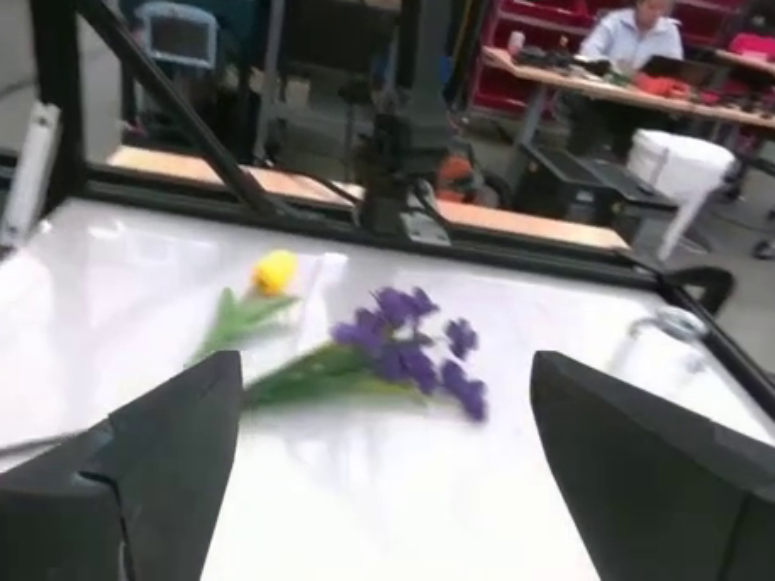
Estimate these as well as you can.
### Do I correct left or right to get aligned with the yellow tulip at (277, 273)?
That's left.

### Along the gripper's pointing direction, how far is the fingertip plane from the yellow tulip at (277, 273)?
Approx. 398 mm.

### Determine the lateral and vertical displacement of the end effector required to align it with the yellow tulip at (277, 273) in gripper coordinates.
You'd move 67 mm left and 124 mm down.

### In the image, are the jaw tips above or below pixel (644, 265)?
In the image, the jaw tips are below pixel (644, 265).

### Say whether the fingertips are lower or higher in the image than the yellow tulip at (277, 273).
In the image, the fingertips appear lower than the yellow tulip at (277, 273).

